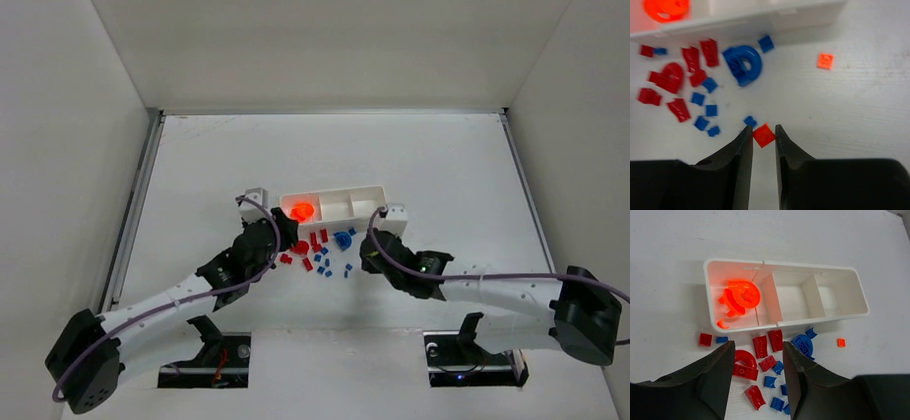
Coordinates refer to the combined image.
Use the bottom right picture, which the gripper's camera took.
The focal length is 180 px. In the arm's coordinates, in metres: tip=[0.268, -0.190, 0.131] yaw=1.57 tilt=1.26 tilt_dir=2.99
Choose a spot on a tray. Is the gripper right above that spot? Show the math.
Tray: at (791, 301)
Where the gripper would land: (727, 364)
Offset right in the image ≈ 0.110 m
Offset up in the image ≈ 0.118 m
Image right, in the arm's axes = (cos(yaw), sin(yaw)) = (cos(1.57), sin(1.57)) = (0.001, 1.000)
Image up, in the arm's axes = (-sin(yaw), cos(yaw)) = (-1.000, 0.001)
Move = offset right * image right + offset up * image up = 0.110 * (0.001, 1.000) + 0.118 * (-1.000, 0.001) = (-0.118, 0.110) m
Target = tip + move = (0.268, -0.190) + (-0.118, 0.110) = (0.150, -0.080) m
Distance to move = sqrt((-0.118)^2 + 0.110^2) = 0.161 m
Lined up (within 0.02 m)? 0.161 >= 0.02, so no
